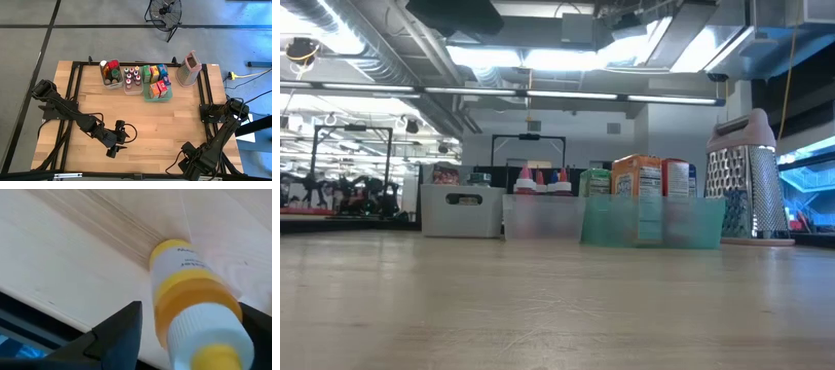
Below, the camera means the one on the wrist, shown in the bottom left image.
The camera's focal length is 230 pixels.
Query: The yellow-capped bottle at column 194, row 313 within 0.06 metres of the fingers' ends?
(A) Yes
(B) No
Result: A
